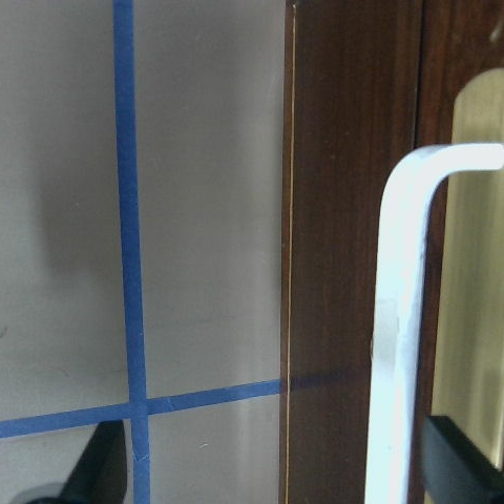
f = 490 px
1. left or right to line up w/ the white handle @ column 398, row 316?
[A] left
[B] right
[B]
2. Does the robot need to move its hand up or down, as its camera sees things, to point at the white handle @ column 398, row 316?
[A] down
[B] up
[B]
3. From the camera, how far is the white handle @ column 398, row 316?
[A] 9 cm
[B] 14 cm
[B]
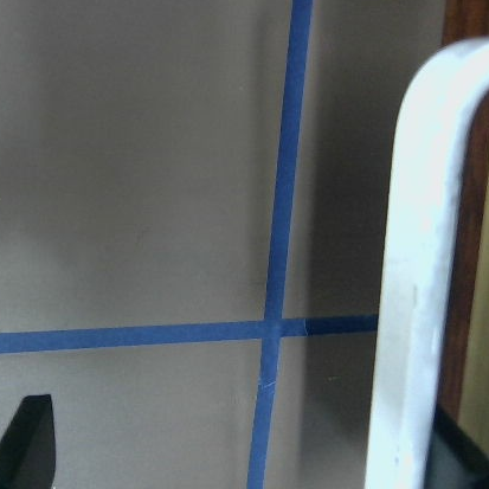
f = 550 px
4. left or right to line up w/ the silver handle @ column 419, row 276?
[A] left
[B] right
[B]
5. Does the robot need to move its hand up or down, as its camera sees things, to point at the silver handle @ column 419, row 276?
[A] down
[B] up
[B]
6. From the camera, how far is the silver handle @ column 419, row 276?
[A] 21 cm
[B] 34 cm
[C] 56 cm
[D] 13 cm
[D]
